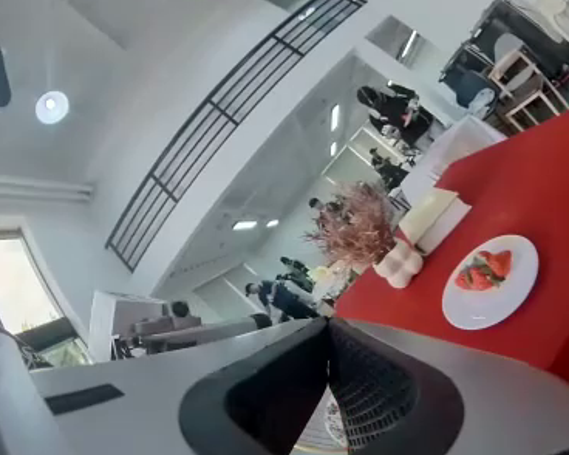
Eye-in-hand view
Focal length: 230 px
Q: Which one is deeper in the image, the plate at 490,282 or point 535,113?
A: Point 535,113
